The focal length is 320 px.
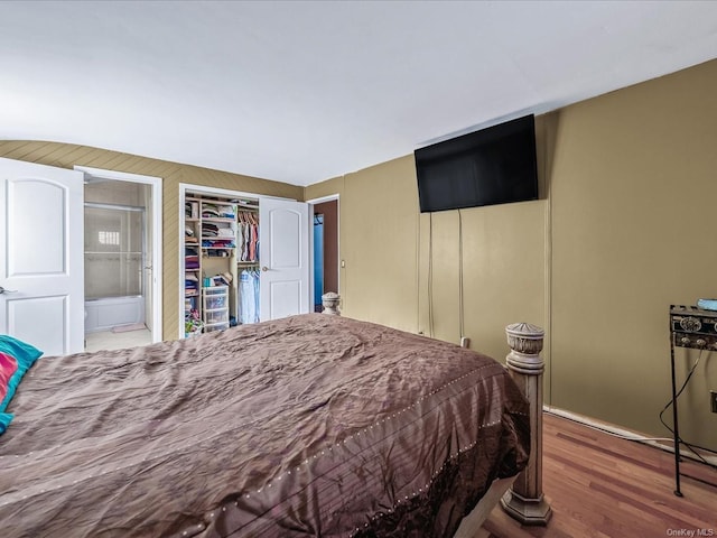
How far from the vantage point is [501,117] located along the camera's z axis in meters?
2.48

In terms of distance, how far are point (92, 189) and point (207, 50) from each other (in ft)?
16.2

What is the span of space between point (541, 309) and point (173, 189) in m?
3.86

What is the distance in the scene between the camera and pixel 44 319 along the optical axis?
9.05 feet

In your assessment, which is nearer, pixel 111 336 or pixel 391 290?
pixel 391 290

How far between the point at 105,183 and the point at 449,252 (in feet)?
18.4

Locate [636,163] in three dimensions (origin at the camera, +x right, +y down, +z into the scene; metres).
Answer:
(1.76, -0.67, 2.04)

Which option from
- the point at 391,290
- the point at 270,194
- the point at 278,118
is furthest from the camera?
the point at 270,194

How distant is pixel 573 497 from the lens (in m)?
1.56

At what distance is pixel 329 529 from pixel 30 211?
3.51 metres

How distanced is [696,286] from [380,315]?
259 centimetres

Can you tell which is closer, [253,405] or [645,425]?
[253,405]

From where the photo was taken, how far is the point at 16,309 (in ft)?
8.61

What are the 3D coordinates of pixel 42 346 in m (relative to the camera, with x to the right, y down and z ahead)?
(-2.69, 0.66, 2.74)

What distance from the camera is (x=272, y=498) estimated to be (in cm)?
67

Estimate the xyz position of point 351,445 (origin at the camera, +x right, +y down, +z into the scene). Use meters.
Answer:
(-0.02, 0.46, 0.84)

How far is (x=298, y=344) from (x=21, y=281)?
2.69 m

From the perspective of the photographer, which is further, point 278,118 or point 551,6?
point 278,118

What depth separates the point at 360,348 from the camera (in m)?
1.56

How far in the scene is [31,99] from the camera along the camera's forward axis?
2127mm

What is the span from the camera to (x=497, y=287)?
2709 millimetres

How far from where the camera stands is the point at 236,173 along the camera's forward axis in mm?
4105

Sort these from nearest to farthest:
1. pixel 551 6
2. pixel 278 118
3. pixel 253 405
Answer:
pixel 253 405
pixel 551 6
pixel 278 118
